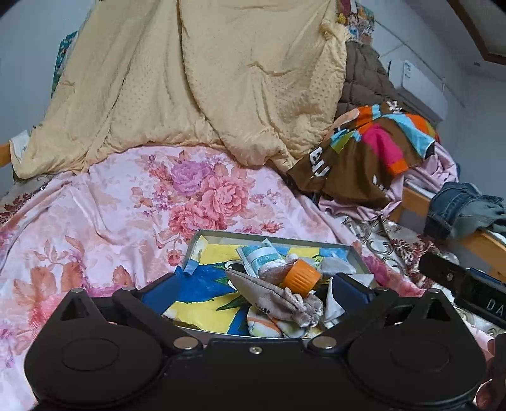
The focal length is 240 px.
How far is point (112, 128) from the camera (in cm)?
62.2
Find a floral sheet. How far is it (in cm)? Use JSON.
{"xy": [118, 224], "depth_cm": 44.9}
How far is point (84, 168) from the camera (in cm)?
55.5
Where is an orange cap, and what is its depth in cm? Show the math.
Pixel: (303, 277)
Endpoints: (288, 271), (312, 288)
Apparent size = √((312 - 288)² + (288 - 271)²) = 29 px
True size ≈ 4.1 cm
Distance = focal length · true size / apparent size = 240 · 4.1 / 29 = 33.9 cm
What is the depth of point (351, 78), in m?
0.73
